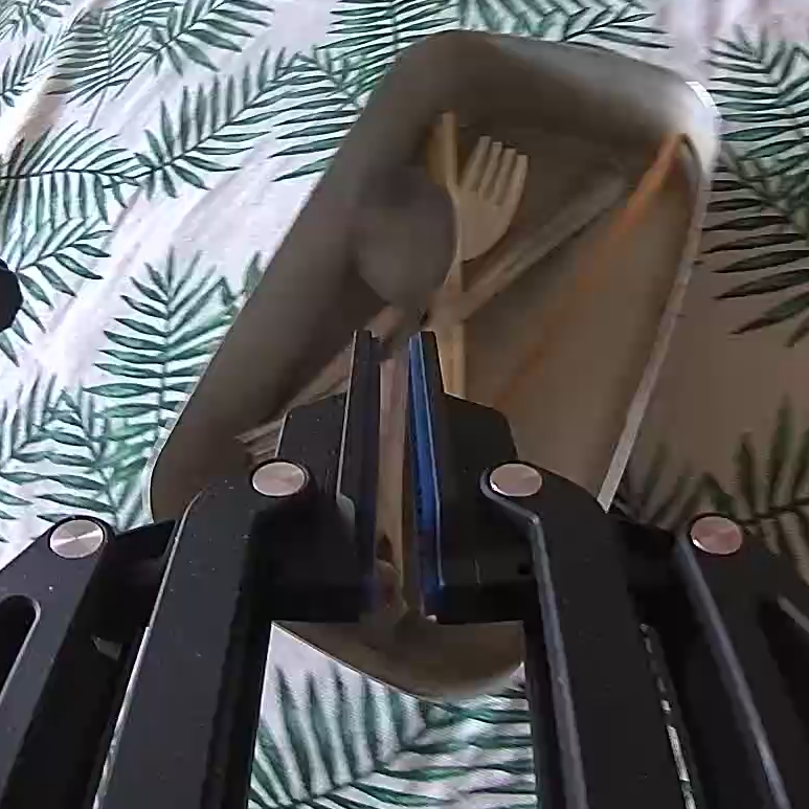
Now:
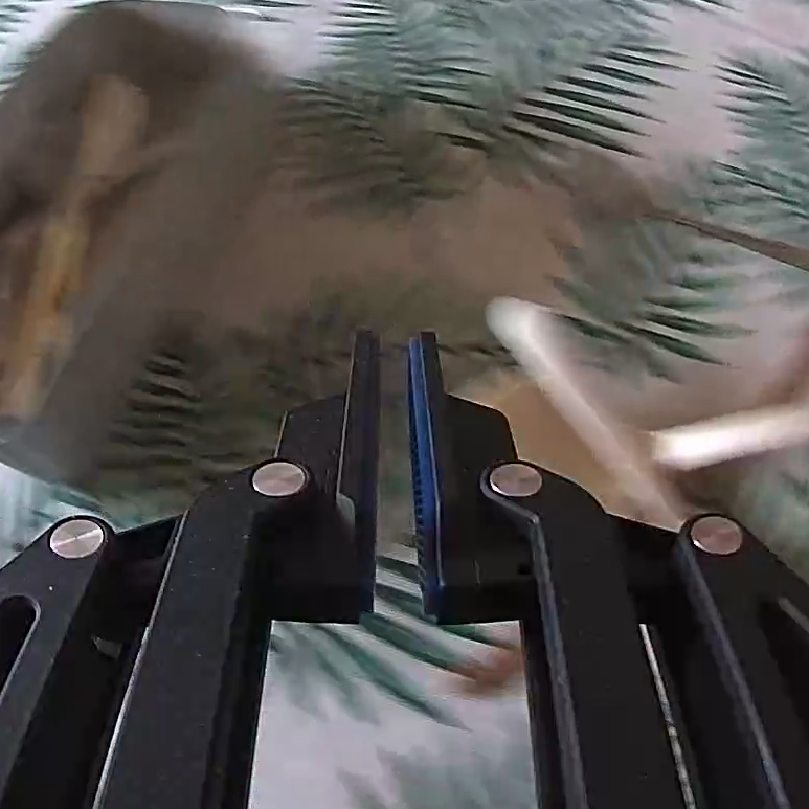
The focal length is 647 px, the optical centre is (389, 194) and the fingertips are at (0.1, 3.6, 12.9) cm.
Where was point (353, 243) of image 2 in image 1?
[800, 366]
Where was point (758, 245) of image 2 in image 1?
out of view
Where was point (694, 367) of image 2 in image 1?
out of view
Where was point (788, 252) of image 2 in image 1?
out of view
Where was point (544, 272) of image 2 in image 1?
out of view
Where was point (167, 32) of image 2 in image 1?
[549, 78]
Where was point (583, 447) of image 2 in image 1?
out of view
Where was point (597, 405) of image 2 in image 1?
out of view
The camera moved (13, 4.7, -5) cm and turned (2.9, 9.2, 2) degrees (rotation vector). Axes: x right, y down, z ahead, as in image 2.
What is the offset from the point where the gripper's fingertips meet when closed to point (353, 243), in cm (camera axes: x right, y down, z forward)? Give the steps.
In image 1: (800, 366)
Lens distortion: too large to triangulate
Depth by eye ≈ 25.6 cm
Right of the camera = (x − centre x) × depth / focal length = (353 − 389) × 25.6 / 647 = -1.4 cm
Down from the camera = (y − centre y) × depth / focal length = (243 − 194) × 25.6 / 647 = 1.9 cm
From the fingertips = (right, down, depth) − fingertips = (-1.4, 1.9, 25.6) − (0.1, 3.6, 12.9) = (-1.5, -1.7, 12.7) cm
If I closed now, would that point be between the fingertips? no
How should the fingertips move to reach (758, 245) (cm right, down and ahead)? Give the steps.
In image 1: out of view, so can't triangulate
Depth by eye ≈ 22.8 cm
Right of the camera ≈ 14.8 cm
Down from the camera ≈ 2.0 cm
From the fingertips = (right, down, depth) − fingertips = (14.8, 2.0, 22.8) − (0.1, 3.6, 12.9) = (14.7, -1.6, 9.9) cm
If I closed now, would that point be between the fingertips? no
